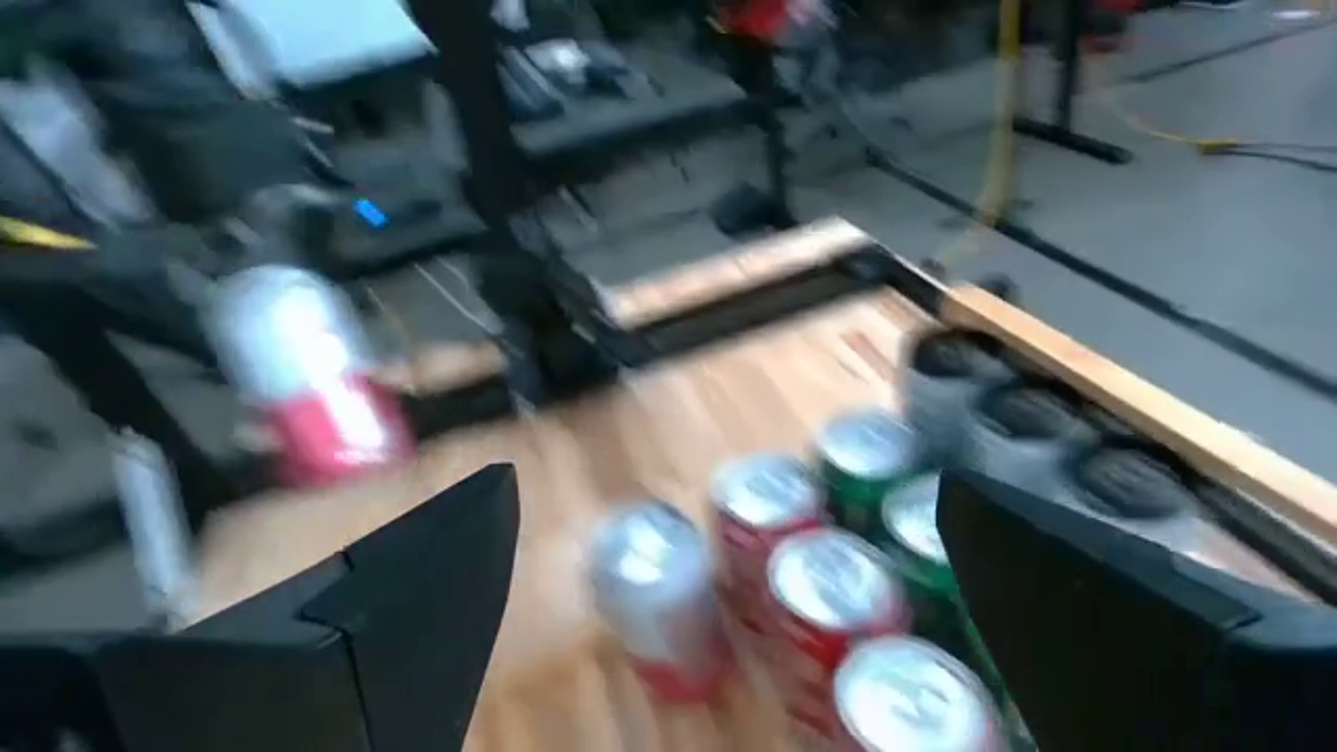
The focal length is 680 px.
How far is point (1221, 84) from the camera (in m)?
3.24
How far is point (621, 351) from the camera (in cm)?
70.7
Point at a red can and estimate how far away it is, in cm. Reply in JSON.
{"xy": [838, 594], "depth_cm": 30.7}
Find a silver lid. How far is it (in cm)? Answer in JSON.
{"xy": [911, 698], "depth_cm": 26.2}
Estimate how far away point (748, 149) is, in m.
3.46
